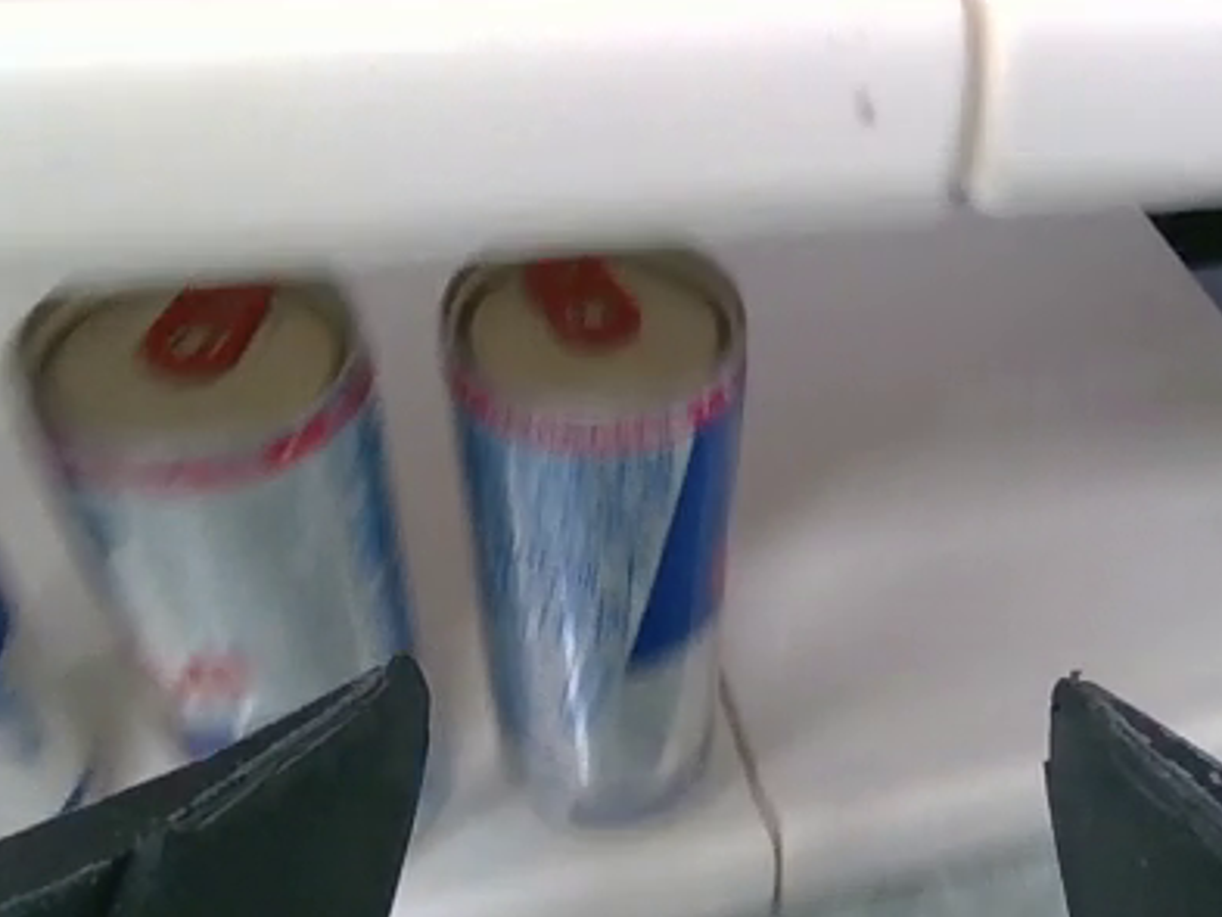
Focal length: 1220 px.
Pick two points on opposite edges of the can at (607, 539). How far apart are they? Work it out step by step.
Real span ~ 4.6 cm
Edge pixels: (474, 539), (726, 539)
Span in pixels = 726 - 474 = 252 px
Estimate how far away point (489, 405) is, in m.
0.196
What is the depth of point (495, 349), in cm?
19.6
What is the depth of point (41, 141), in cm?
11.1
